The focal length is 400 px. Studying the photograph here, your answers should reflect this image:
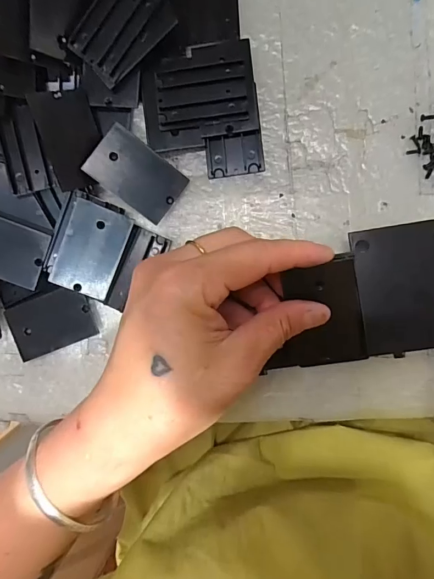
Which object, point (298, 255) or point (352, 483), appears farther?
point (352, 483)

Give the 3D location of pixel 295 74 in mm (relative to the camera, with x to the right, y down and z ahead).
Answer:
(49, -133, 245)

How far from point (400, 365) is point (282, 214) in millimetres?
117

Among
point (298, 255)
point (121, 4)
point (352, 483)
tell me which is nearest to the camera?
point (298, 255)

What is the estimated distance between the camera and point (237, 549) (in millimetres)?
180

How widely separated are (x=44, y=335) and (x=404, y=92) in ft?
0.890

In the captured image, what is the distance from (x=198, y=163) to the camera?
0.253 m

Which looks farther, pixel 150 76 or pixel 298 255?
pixel 150 76

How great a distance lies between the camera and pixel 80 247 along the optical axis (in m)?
0.243

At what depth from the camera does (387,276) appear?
0.751 feet

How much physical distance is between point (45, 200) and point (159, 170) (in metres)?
0.073

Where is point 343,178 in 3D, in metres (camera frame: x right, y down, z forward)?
(0.078, -0.068, 0.243)

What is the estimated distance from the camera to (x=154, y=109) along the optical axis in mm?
243

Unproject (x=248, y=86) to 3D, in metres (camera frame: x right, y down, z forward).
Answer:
(0.019, -0.122, 0.237)

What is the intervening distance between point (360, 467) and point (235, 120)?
0.797 feet

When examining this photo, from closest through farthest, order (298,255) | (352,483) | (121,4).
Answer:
(298,255) → (121,4) → (352,483)

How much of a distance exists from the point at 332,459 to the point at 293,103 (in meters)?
0.243

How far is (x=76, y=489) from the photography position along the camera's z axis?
0.564 feet

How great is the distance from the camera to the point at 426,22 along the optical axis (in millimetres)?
238

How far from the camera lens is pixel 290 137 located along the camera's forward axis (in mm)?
247

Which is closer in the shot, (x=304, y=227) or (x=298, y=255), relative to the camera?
(x=298, y=255)

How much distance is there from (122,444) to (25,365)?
0.130 meters

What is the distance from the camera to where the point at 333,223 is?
24.4cm
